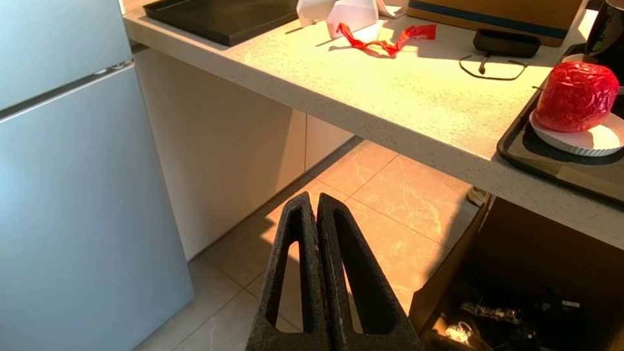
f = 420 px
Were the photo reflected across its vertical midline, where would the cardboard box at (536, 12) end up, right or left?
[a] left [b] right
a
To tow the red fruit at (579, 92) closer to the centre of the photo, which side of it should the rope be tied to, left or right?
[a] left [b] right
a
